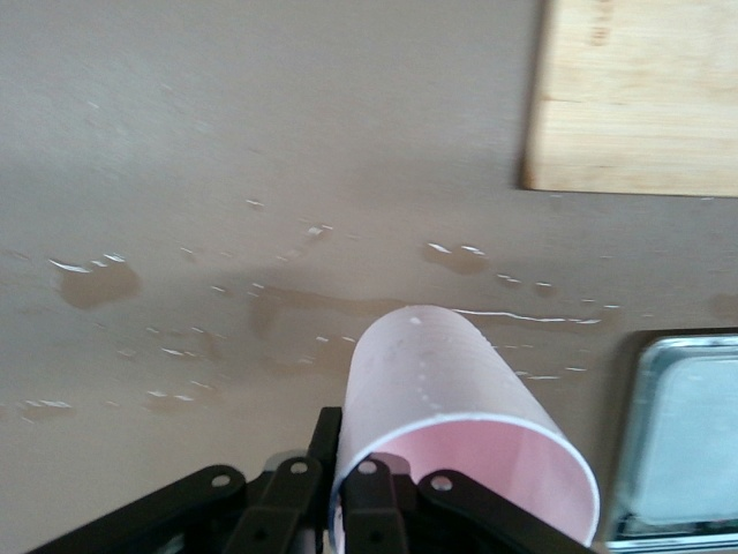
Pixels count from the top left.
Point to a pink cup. [429, 375]
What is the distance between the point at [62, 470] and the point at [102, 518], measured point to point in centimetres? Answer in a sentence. That's roughly 30.2 centimeters.
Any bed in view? No.
